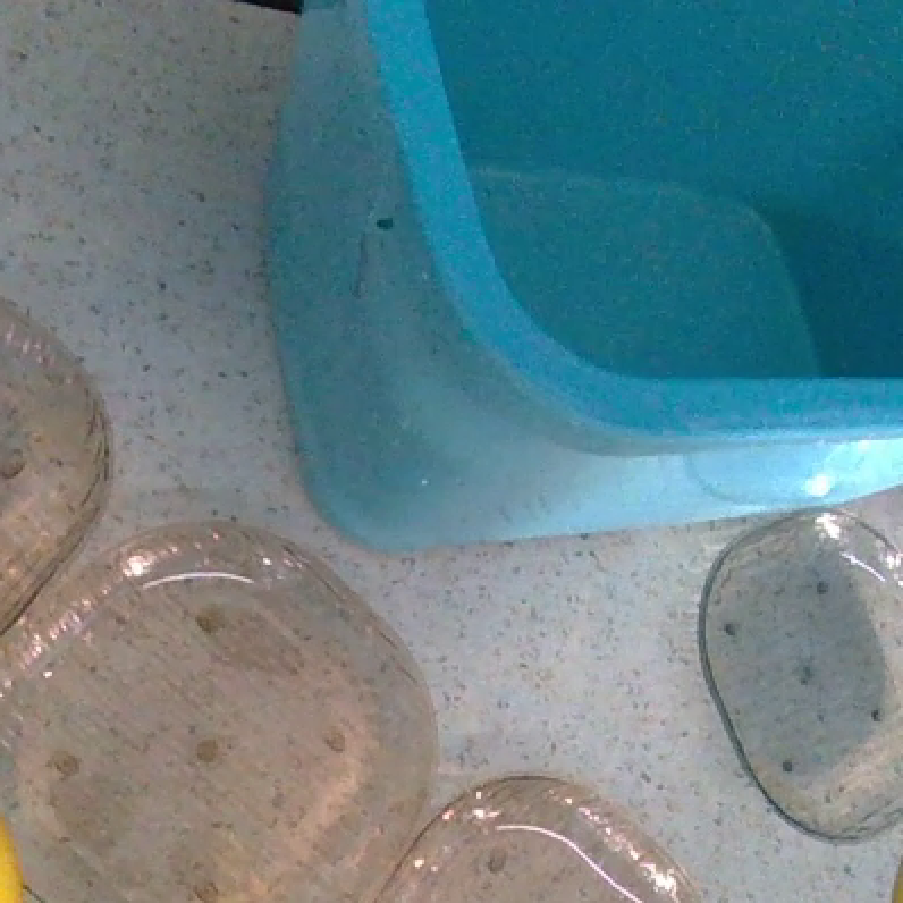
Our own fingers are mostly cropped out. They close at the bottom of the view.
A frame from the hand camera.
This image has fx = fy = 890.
Is the gap between the fingertips and the plastic bin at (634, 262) smaller than 16 centimetres? Return a boolean. false
